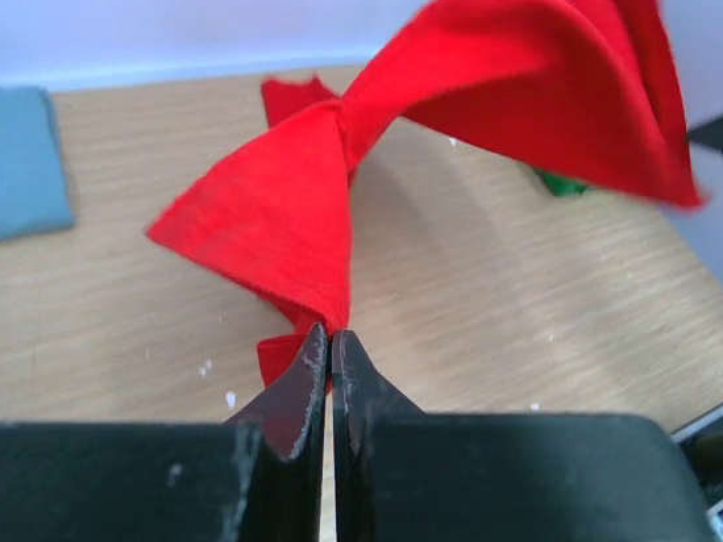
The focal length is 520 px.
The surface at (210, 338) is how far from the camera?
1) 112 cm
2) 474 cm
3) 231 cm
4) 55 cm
4
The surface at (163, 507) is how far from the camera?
3 cm
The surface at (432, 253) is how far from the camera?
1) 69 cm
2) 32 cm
1
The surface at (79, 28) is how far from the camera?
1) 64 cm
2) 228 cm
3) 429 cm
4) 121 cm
1
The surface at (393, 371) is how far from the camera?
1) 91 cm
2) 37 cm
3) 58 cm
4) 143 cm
3
